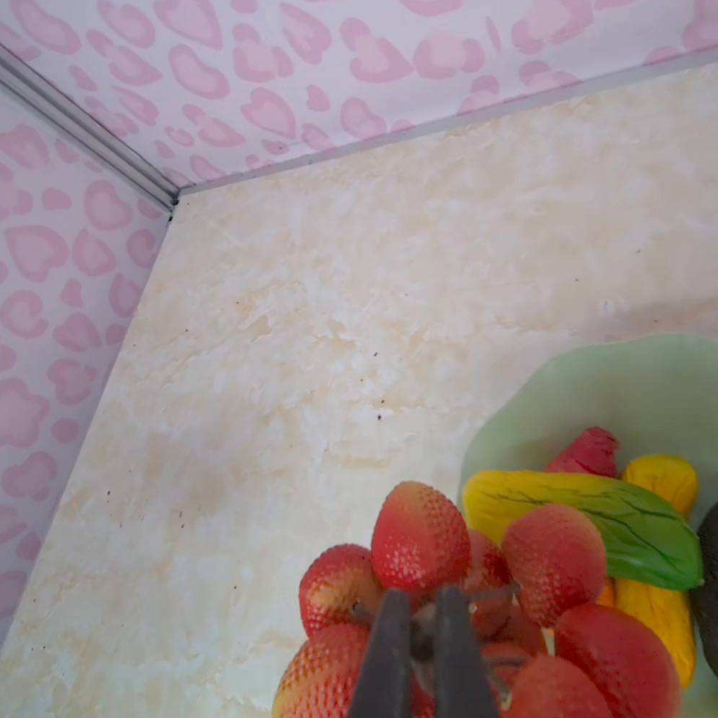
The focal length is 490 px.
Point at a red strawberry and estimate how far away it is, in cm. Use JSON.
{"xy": [424, 553], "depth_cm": 9.8}
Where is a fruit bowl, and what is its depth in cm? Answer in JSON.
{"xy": [689, 403], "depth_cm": 28.8}
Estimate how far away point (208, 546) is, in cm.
47.4
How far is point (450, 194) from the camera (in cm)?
50.2
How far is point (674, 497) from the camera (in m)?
0.273
